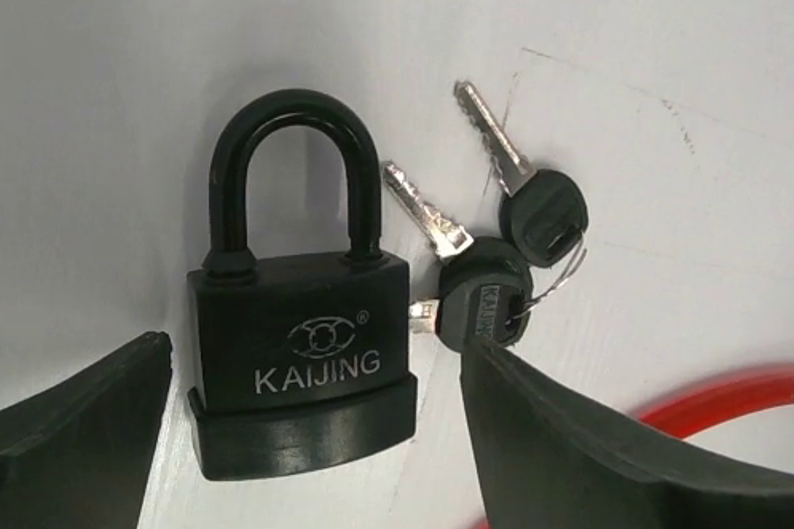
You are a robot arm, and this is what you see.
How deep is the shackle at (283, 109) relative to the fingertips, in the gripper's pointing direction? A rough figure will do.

That'd be 30 mm.

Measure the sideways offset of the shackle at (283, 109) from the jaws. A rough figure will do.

Something like 6 mm to the left.

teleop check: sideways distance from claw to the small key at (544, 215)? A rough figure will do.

67 mm to the right, roughly.

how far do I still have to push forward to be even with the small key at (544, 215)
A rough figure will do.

About 45 mm.

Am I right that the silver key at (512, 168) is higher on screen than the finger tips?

Yes.

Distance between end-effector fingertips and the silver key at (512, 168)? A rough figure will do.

Something like 78 mm.

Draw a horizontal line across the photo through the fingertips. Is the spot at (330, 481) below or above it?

In the photo, the spot at (330, 481) is below the fingertips.

